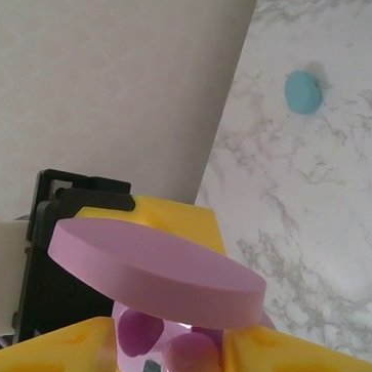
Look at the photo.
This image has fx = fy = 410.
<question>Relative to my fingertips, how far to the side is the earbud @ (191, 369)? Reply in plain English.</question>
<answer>I need to move sideways to line up with the earbud @ (191, 369), and the move is 0.5 centimeters right.</answer>
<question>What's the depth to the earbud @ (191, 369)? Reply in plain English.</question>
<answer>The earbud @ (191, 369) sits 9.4 centimeters from the camera.</answer>
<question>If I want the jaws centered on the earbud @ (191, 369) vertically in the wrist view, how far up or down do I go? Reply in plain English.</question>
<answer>In tool coordinates, the vertical delta from the gripper's pointing axis to the earbud @ (191, 369) is 0.8 centimeters down.</answer>
